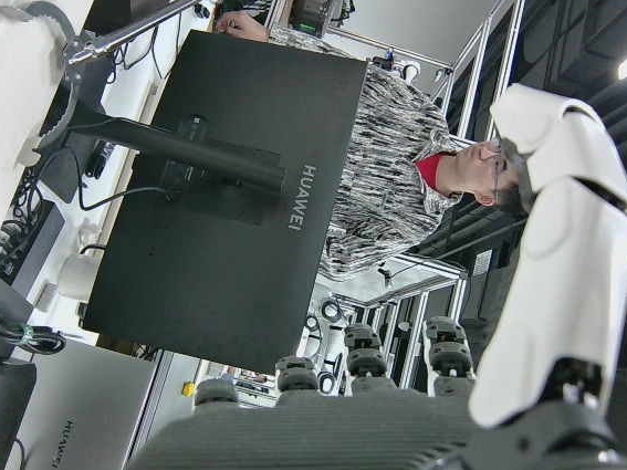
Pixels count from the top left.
Operator: Which is nearer to the camera, would you say: the person at [411, 169] or pixel [210, 342]?
Robot: pixel [210, 342]
Operator: Let me know the depth of pixel [301, 249]. Measure in millimeters. No need to be exact. Just the number.
Robot: 761
Operator: How far does the camera sit from pixel [374, 136], in millimeters? No need to be exact. Just the number.
Robot: 1517
